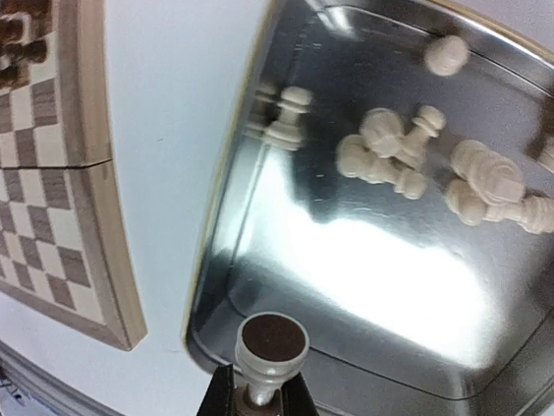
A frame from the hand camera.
Input: what depth is point x=360, y=103 at
Use mm. Digits only.
Output: 146
Input: Can you tell me which is farther away, point x=136, y=349 or point x=511, y=197?
Output: point x=136, y=349
Input: Estimate the distance between the camera and point x=434, y=97. Use mm. Digits only.
Output: 135
